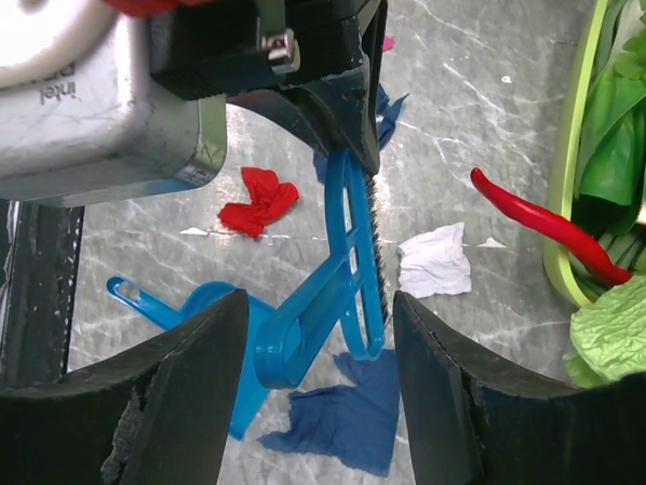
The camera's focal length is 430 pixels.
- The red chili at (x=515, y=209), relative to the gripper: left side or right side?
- Right.
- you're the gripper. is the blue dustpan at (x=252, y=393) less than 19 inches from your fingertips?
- Yes.
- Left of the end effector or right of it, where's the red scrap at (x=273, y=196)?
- Left.
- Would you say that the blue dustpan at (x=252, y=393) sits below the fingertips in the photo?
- Yes.
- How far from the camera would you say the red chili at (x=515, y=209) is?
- 12.8 inches.
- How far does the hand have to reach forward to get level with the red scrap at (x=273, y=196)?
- 9.1 inches.
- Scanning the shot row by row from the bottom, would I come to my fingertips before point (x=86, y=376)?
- No.
